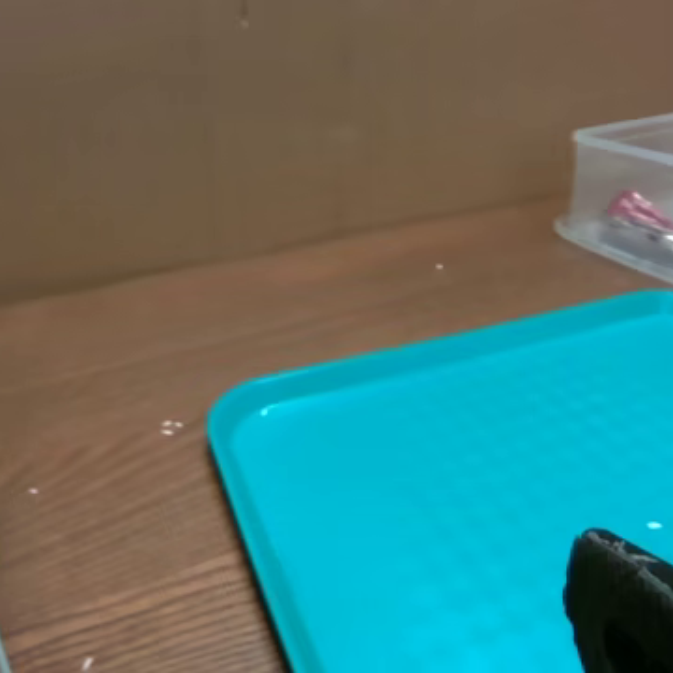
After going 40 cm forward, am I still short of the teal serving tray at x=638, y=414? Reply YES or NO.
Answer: NO
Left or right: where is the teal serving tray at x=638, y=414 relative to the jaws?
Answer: Relative to my fingers, the teal serving tray at x=638, y=414 is on my right.
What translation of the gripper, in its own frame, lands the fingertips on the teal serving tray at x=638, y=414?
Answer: Using the gripper's own axes, the move from the fingertips to the teal serving tray at x=638, y=414 is 22.5 cm to the right, 13.8 cm down and 25.0 cm forward.
